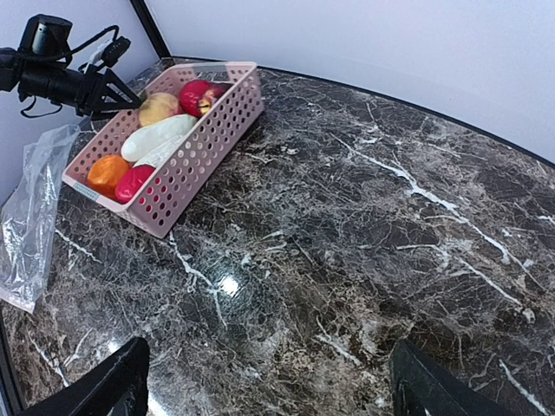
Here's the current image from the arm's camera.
* **the spot at pixel <513, 100> camera depth:** 28 cm
* **Euclidean distance the spot at pixel <180, 110> to the spot at pixel <424, 282>:** 43 cm
* **closer one (the spot at pixel <297, 74>, the spot at pixel <428, 261>):** the spot at pixel <428, 261>
* **camera depth of the spot at pixel <418, 364>:** 7 cm
* **estimated depth of the spot at pixel <241, 306>:** 29 cm
